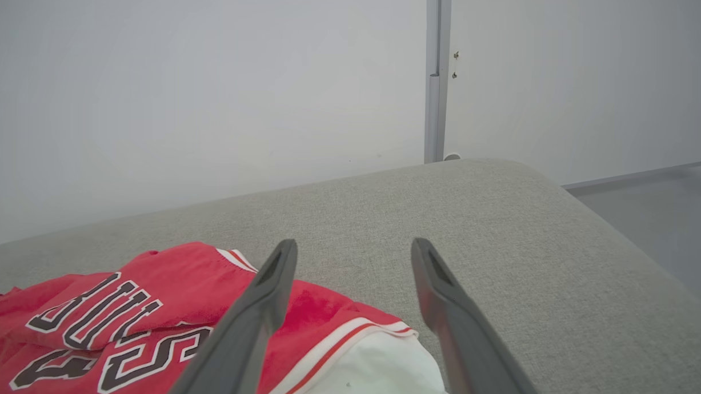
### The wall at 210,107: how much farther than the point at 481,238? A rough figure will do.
roughly 21 cm

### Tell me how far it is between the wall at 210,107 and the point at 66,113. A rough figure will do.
roughly 25 cm

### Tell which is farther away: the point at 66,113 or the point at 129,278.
the point at 66,113

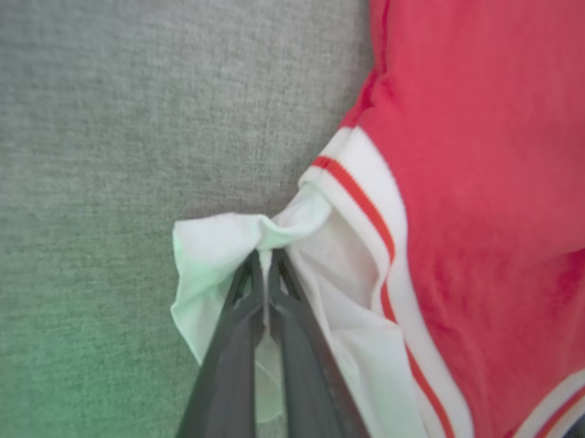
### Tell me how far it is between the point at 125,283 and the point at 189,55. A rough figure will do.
roughly 7 cm

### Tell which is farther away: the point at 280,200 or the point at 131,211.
the point at 280,200

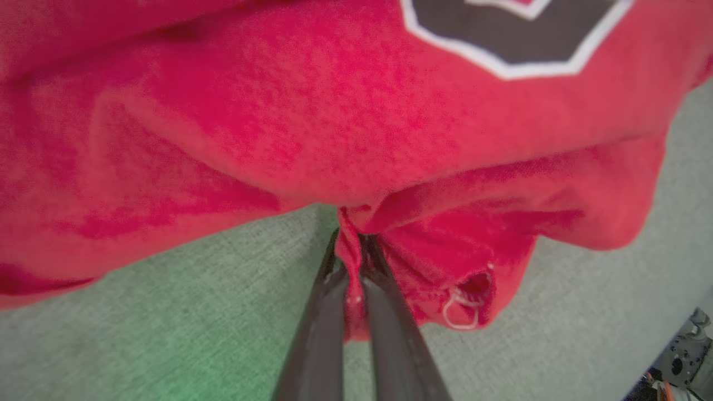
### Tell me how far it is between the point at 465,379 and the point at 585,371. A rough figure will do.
roughly 5 cm

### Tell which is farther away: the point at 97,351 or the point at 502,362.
the point at 502,362

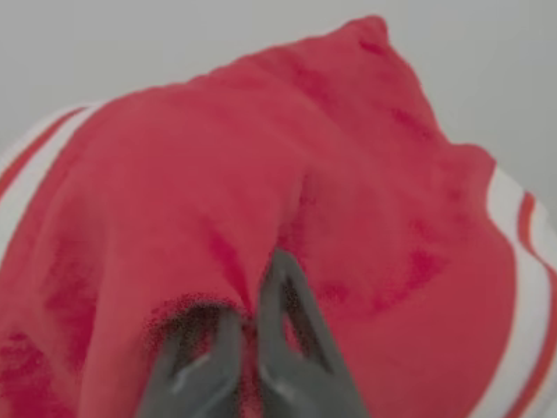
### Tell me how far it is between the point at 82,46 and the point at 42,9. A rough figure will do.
roughly 4 cm

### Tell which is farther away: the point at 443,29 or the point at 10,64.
the point at 10,64

